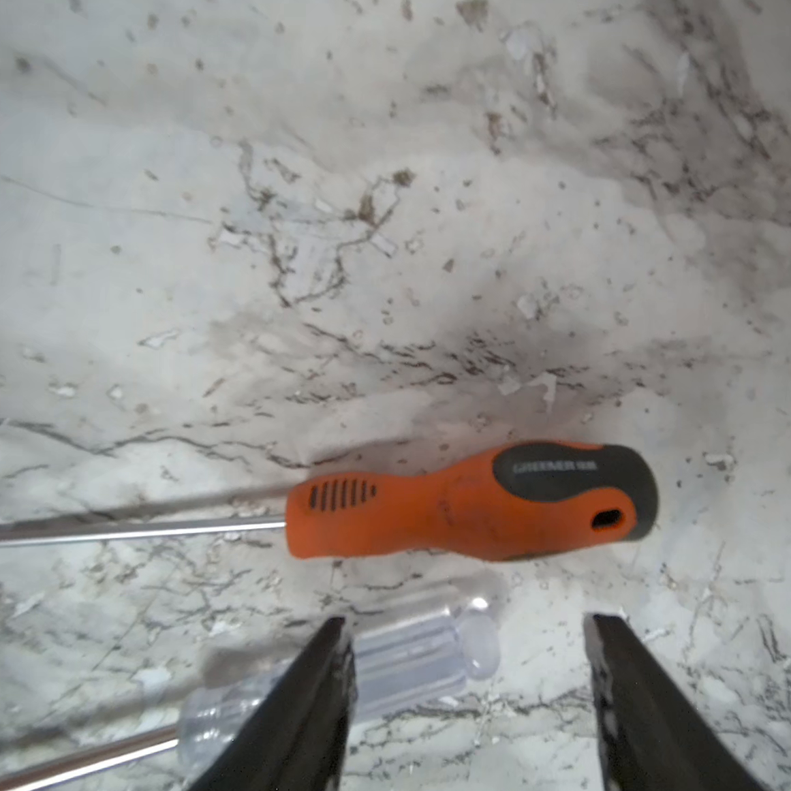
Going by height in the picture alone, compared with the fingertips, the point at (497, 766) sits lower.
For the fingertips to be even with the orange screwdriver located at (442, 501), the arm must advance 16 millimeters.
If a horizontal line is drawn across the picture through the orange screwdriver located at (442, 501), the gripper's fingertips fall below it.
